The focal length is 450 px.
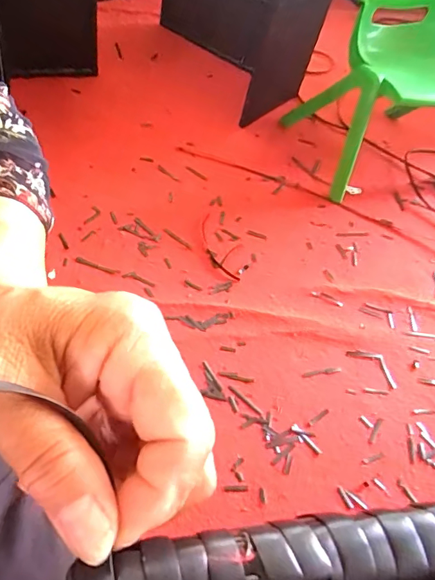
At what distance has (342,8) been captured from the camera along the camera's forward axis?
2.018 m

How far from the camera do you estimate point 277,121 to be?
1.453m

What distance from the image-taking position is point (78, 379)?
0.125m

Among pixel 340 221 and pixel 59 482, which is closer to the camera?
pixel 59 482

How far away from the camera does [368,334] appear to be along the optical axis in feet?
3.265

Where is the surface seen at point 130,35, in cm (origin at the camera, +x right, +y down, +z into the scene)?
(-32.1, -91.2, 161.8)

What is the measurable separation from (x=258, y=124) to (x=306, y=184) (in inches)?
12.00

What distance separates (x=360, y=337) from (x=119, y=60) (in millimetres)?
1224

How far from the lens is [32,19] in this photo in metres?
1.330

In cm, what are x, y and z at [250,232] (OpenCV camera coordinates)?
(7.3, -13.9, 112.4)

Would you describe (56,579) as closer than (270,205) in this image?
Yes

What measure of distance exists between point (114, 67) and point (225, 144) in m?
0.549

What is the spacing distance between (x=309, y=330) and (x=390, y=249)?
0.371 m

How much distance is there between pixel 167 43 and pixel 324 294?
1.141m

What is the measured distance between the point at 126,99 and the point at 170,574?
4.893 feet

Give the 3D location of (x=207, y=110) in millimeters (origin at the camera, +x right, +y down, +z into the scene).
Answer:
(-38, -549, 1408)

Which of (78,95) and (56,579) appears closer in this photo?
(56,579)

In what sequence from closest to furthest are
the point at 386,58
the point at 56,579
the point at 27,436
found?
the point at 27,436 < the point at 56,579 < the point at 386,58

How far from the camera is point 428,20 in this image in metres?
1.241

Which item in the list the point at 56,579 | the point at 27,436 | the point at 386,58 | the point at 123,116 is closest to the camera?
the point at 27,436

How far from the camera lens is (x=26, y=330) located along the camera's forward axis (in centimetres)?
12.3

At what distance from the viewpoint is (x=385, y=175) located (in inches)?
52.90

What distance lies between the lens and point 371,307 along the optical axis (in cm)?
104.9
